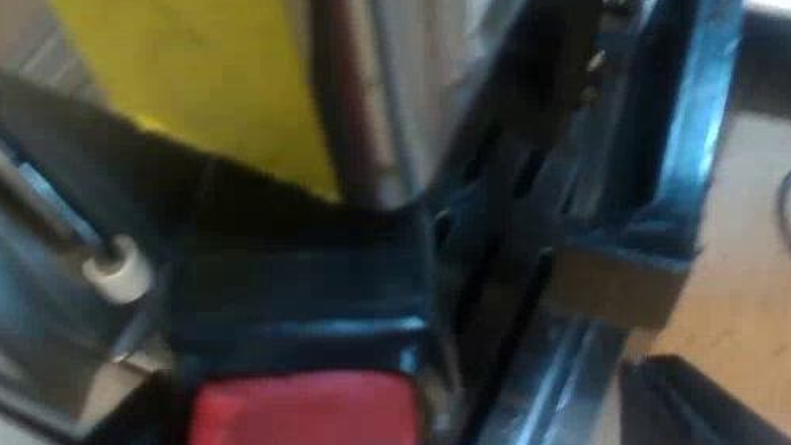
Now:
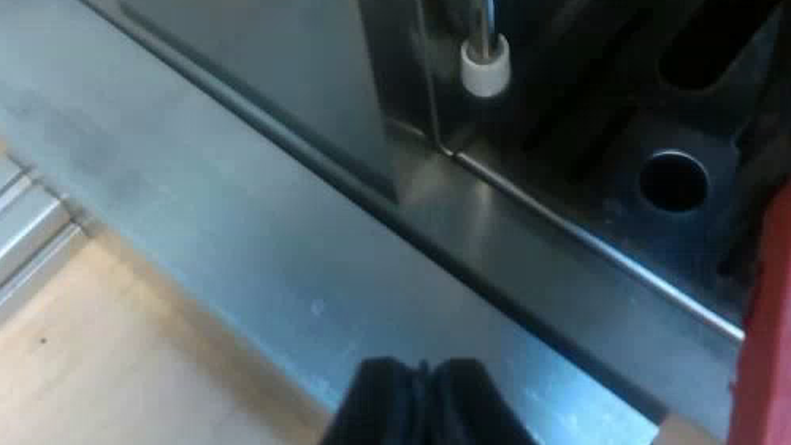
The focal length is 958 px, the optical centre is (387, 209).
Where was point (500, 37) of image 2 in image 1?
[117, 242]
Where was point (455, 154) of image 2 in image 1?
[123, 356]
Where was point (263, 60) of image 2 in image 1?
out of view
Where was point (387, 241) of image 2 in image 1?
out of view
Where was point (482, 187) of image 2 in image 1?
hidden
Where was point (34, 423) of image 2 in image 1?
out of view
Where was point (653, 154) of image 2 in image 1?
hidden
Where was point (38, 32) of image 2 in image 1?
out of view
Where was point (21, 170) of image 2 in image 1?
out of view
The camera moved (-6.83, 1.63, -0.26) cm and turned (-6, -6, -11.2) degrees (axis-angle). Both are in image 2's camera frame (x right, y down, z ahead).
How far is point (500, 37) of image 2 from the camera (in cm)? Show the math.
Match in image 1: (117, 242)
Lens distortion: small
Without the rotation = (117, 242) rotated by (6, 6, 11.2) degrees = (230, 100)
Parallax in x = 230 - 500 = -270 px
Pixels from centre = 230 - 387 = -157 px
Depth = (focal length × move right - pixels from centre × move ahead) / parallax = (958 × (-6.83) - (-157) × (-0.26)) / (-270) = (-6543.14 - 40.82) / (-270) = -6583.96 / (-270) = 24.4 cm
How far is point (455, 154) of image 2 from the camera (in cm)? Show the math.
Match in image 1: (123, 356)
Lens distortion: small
Without the rotation = (123, 356) rotated by (6, 6, 11.2) degrees = (216, 210)
Parallax in x = 216 - 455 = -239 px
Pixels from centre = 216 - 387 = -171 px
Depth = (focal length × move right - pixels from centre × move ahead) / parallax = (958 × (-6.83) - (-171) × (-0.26)) / (-239) = (-6543.14 - 44.46) / (-239) = -6587.6 / (-239) = 27.6 cm
